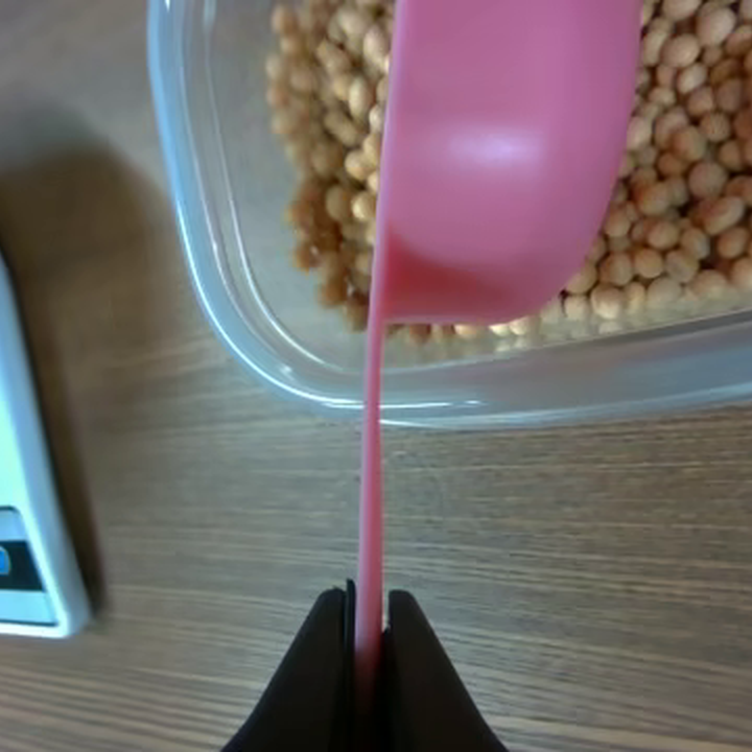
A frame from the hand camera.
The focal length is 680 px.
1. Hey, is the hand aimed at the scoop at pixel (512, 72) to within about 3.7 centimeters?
no
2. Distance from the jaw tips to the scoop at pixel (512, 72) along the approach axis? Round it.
4 centimeters
